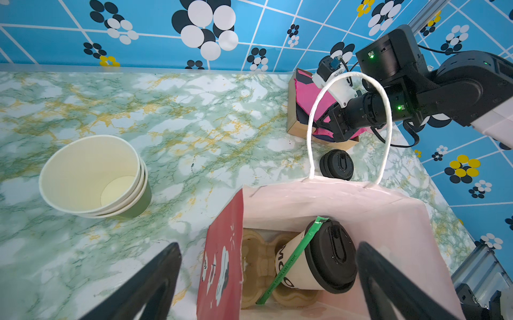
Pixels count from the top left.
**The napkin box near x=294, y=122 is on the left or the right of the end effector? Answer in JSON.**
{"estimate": "right"}

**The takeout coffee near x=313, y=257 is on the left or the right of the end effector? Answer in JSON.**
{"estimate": "right"}

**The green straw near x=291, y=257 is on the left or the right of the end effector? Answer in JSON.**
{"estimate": "right"}

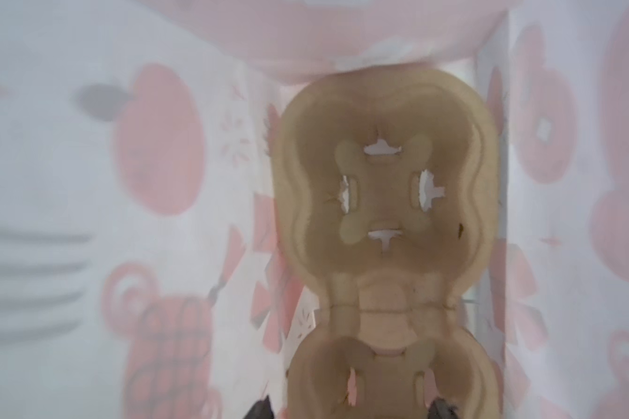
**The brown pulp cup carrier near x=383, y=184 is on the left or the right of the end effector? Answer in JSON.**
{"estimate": "right"}

